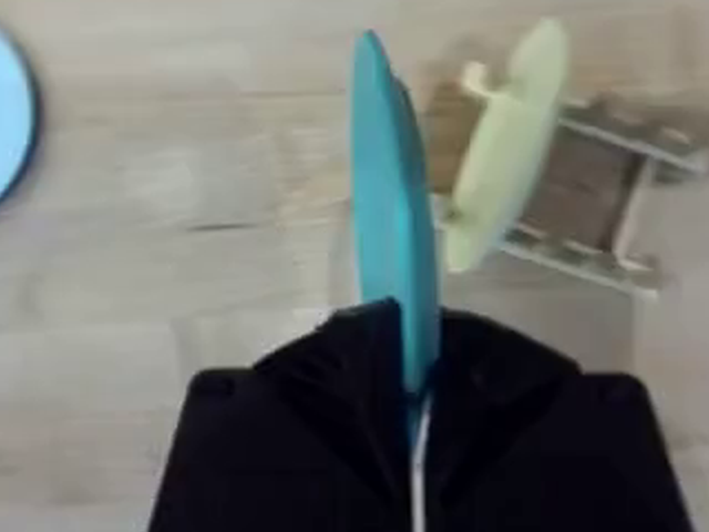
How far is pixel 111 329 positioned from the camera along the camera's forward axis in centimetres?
42.8

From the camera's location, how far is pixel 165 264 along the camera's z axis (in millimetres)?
424

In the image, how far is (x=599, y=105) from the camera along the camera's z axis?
399 mm

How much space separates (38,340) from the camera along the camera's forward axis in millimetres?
432

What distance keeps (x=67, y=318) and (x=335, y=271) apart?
14.1 cm

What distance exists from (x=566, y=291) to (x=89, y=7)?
28.2 centimetres

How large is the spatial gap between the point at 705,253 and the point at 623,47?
0.112m

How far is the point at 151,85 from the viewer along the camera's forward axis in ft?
1.382

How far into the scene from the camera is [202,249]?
42.2 cm

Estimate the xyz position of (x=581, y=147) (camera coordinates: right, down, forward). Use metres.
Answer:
(0.114, -0.060, 0.400)

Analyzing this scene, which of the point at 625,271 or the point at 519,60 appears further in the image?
the point at 625,271

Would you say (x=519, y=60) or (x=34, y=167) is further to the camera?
(x=34, y=167)

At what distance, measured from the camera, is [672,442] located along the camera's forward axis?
1.324ft

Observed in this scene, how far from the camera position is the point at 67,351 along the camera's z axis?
431 millimetres

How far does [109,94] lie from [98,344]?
0.129 metres

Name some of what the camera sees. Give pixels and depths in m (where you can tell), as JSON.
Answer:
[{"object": "dish rack", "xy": [588, 200], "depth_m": 0.401}, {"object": "pale yellow-green disc", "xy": [495, 142]}, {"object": "bright teal plate", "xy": [393, 189]}]

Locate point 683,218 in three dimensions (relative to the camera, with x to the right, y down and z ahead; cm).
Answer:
(16.6, -2.4, 39.8)

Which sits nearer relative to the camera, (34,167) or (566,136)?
(566,136)
